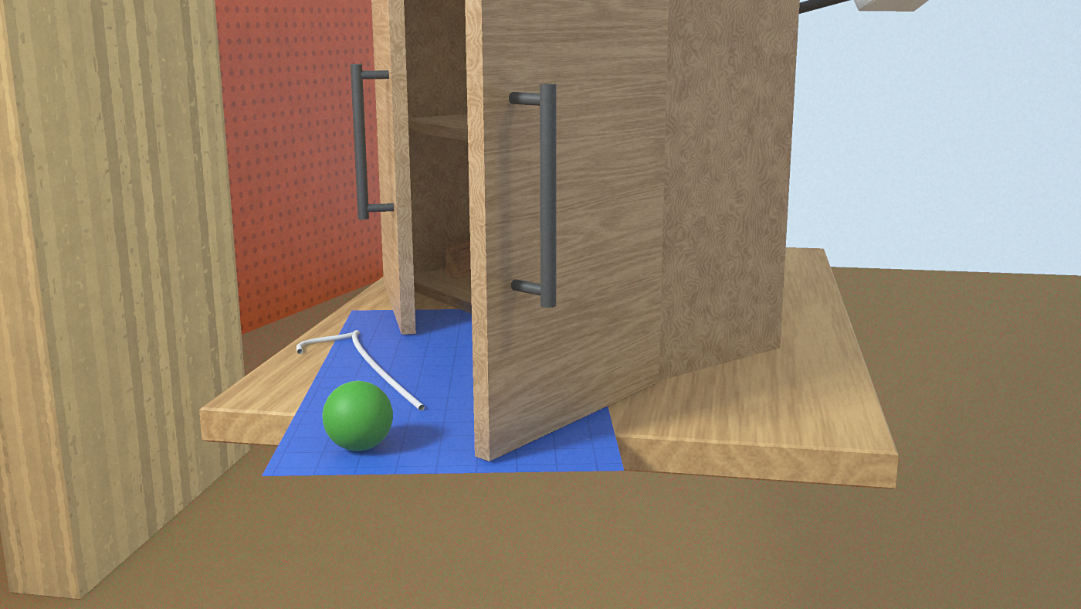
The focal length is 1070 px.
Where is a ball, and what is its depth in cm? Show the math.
Pixel: (357, 416)
Edges: (323, 416), (392, 416)
Size in pixels = 392 - 323 = 69 px
Real size ~ 4.9 cm
Distance from the camera = focal length * real size / size in pixels = 1070 * 4.9 / 69 = 76.0 cm
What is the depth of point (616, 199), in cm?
81.6
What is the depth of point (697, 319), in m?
0.934
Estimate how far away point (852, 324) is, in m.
4.365
